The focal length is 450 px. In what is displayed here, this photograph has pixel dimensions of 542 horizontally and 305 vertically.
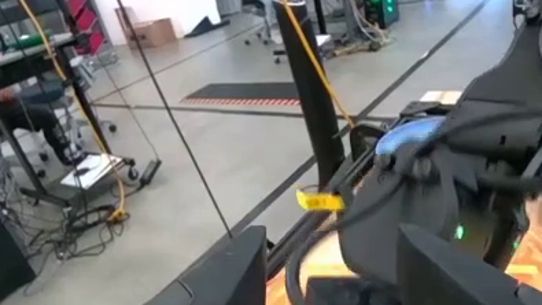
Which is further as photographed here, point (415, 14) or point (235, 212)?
point (415, 14)

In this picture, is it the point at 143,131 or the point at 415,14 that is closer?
the point at 143,131

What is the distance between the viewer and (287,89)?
4078 millimetres

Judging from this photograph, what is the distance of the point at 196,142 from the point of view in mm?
3519

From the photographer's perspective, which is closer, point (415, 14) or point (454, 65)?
point (454, 65)

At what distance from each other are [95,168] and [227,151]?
0.901 metres

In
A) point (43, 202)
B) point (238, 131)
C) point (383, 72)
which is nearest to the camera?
point (43, 202)

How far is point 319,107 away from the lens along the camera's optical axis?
179.0cm

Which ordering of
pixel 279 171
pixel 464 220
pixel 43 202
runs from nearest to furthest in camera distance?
pixel 464 220 → pixel 279 171 → pixel 43 202

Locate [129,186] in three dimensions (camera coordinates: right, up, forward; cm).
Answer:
(-96.9, -23.4, 309.5)

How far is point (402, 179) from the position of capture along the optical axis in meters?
0.241

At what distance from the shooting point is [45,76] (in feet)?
9.131

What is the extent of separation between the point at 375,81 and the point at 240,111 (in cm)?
117.0

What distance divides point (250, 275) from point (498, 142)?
0.768ft

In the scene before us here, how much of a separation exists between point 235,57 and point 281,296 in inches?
208.86

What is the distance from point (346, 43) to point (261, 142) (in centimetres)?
216.2

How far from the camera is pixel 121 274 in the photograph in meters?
2.218

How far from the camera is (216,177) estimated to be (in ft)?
9.488

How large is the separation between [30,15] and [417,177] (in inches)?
108.42

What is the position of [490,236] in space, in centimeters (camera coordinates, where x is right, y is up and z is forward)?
(12.2, -4.7, 23.8)

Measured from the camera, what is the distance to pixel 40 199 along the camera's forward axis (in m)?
3.047

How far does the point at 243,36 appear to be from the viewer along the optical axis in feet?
21.424

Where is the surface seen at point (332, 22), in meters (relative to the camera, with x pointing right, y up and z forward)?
(0.731, 1.515, 5.265)
